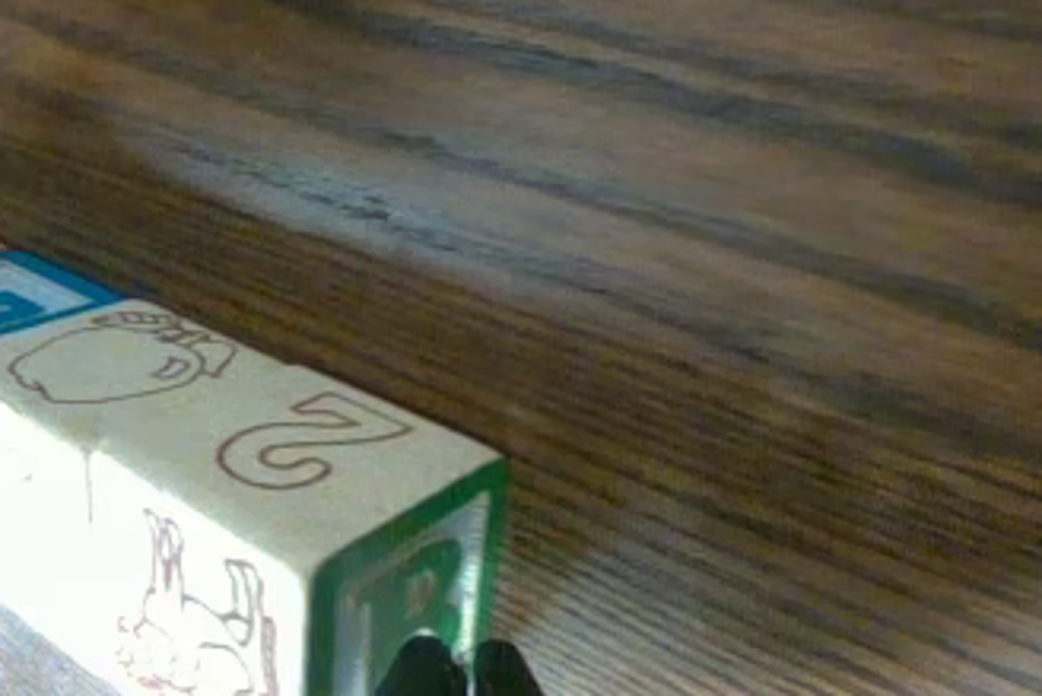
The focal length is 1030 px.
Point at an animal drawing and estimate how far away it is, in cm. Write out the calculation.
Location: (135, 351)
Edge pixels: (10, 371), (227, 340)
Apparent size = √((227 − 10)² + (371 − 340)²) = 219 px
True size ≈ 2.5 cm
Depth = focal length × true size ÷ apparent size = 1030 × 2.5 ÷ 219 = 11.8 cm
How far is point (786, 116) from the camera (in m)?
0.083
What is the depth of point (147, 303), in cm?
14.1
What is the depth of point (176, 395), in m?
0.116
